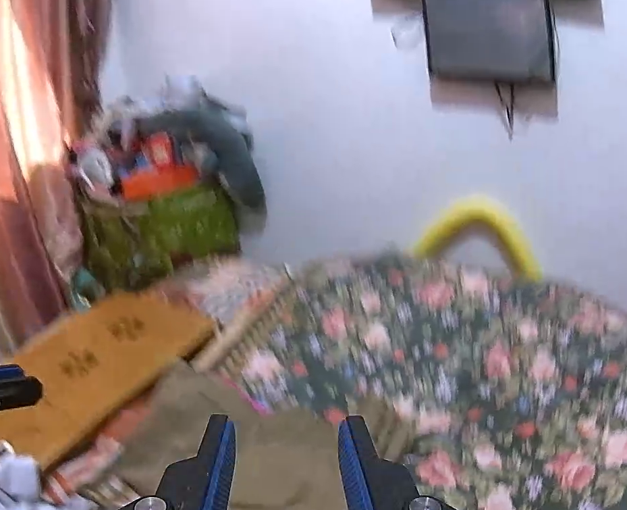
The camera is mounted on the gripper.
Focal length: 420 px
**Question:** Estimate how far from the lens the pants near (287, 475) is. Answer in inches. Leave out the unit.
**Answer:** 13.3

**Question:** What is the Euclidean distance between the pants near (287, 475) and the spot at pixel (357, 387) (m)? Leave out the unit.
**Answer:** 0.254

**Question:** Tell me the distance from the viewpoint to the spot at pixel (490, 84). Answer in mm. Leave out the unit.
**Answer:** 1162

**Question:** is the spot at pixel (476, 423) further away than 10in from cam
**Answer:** Yes.

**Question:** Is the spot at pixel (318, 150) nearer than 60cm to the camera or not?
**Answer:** No.

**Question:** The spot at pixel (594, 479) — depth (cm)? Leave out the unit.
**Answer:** 33.0

